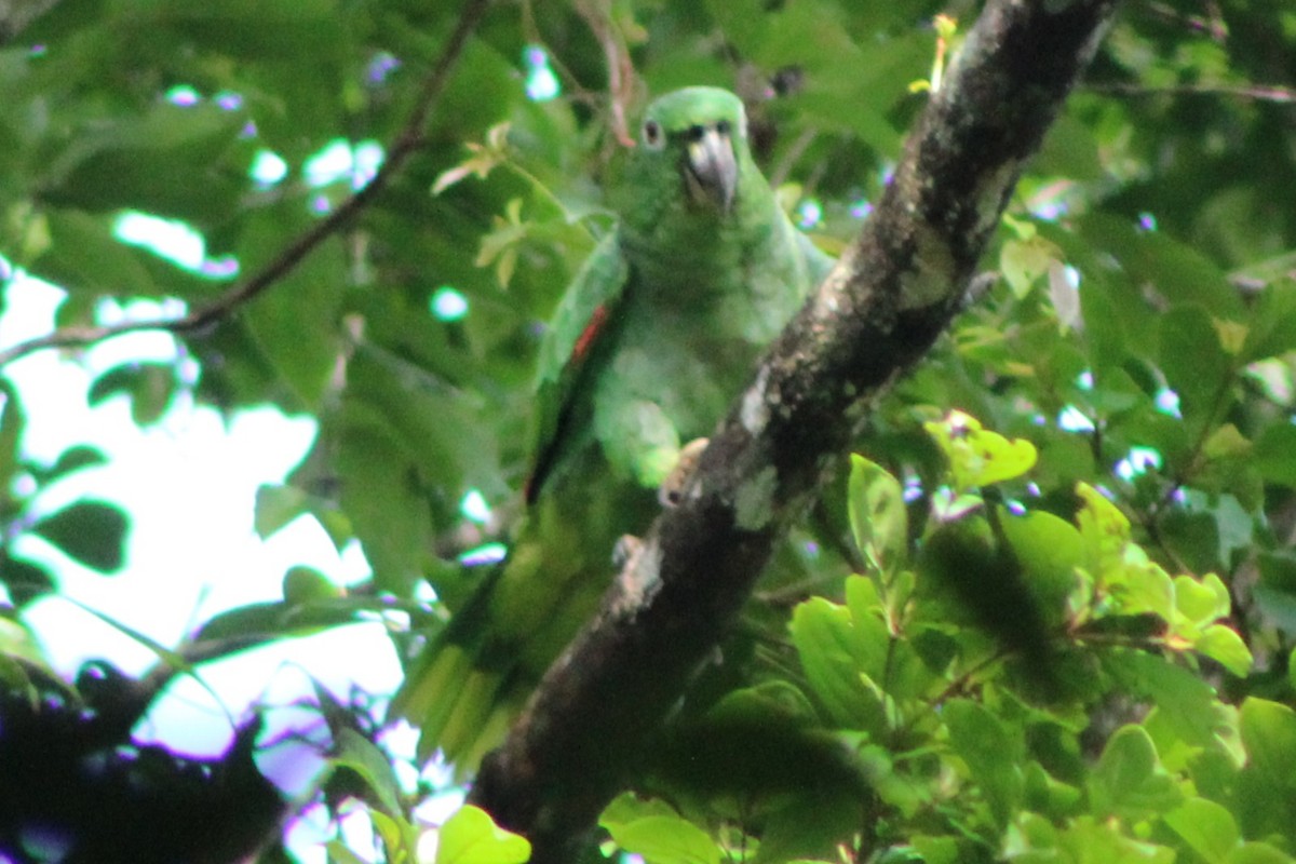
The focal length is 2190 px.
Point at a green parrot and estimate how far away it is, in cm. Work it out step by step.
Pixel: (621, 403)
Edge pixels: (449, 760), (740, 103)
Size in pixels = √((740 − 449)² + (760 − 103)²) = 719 px
Actual size ≈ 36.0 cm
Depth = focal length × actual size ÷ size in pixels = 2190 × 36.0 ÷ 719 = 109.7 cm
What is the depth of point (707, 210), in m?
1.10
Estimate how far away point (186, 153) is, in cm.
100.6
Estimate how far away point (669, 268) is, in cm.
110.6
